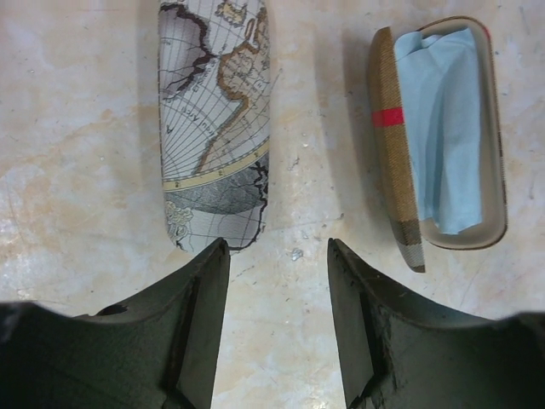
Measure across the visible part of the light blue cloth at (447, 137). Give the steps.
Actual size ≈ 13.4 cm
Endpoints: (433, 36), (461, 230)
Size in the image = √((461 - 433)² + (230 - 36)²) = 196 px
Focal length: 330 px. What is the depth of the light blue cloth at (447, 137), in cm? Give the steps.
Depth = focal length × actual size / size in the image = 330 × 13.4 / 196 = 22.6 cm
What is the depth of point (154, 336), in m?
0.061
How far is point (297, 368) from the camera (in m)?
0.253
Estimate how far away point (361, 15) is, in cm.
23.2
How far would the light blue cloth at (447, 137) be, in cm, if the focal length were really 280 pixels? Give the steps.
Depth = focal length × actual size / size in the image = 280 × 13.4 / 196 = 19.1 cm
